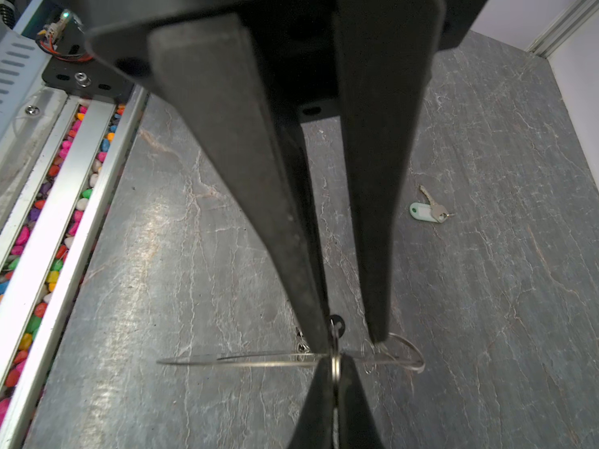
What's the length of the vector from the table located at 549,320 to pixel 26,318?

about 53.1 cm

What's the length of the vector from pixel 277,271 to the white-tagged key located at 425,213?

about 31.0 cm

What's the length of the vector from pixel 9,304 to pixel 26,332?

about 2.4 cm

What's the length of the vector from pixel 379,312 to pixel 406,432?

about 24.7 cm

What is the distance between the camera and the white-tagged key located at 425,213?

about 33.0 cm

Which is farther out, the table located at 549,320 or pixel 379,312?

the table located at 549,320

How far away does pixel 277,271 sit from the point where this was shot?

about 7.0 cm

